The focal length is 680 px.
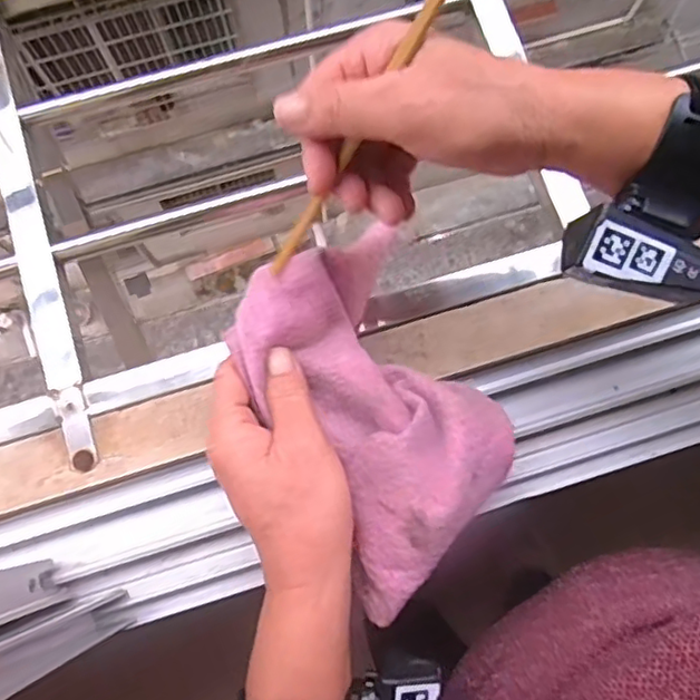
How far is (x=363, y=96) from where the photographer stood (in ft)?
0.939

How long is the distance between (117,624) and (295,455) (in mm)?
165

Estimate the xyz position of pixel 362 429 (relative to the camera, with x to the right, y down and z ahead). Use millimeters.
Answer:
(7, 45, 381)

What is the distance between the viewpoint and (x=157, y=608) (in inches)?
15.94

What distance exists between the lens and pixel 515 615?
0.419 meters

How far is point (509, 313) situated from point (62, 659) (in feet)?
1.131

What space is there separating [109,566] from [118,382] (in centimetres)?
11.5

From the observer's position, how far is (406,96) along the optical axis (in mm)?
281

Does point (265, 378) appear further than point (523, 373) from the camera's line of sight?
No

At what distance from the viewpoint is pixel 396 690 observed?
332 mm

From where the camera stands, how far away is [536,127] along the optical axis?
28.7 cm

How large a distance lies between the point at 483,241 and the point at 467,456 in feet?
4.672

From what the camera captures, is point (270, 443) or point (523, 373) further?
point (523, 373)

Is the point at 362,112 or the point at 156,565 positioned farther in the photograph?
the point at 156,565

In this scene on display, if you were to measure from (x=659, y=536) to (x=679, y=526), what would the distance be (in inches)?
2.34

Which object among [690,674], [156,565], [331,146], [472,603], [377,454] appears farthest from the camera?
[472,603]

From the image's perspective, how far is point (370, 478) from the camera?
0.358 metres

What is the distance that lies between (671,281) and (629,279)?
0.067 feet

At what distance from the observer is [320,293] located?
0.386 meters

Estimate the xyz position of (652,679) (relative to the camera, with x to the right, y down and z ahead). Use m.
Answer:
(0.108, 0.117, 0.241)

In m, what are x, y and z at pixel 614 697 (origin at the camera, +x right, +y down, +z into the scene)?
(0.095, 0.125, 0.243)

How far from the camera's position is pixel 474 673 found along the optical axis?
404 mm

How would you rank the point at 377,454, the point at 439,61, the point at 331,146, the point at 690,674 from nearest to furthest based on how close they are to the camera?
the point at 690,674 → the point at 439,61 → the point at 331,146 → the point at 377,454
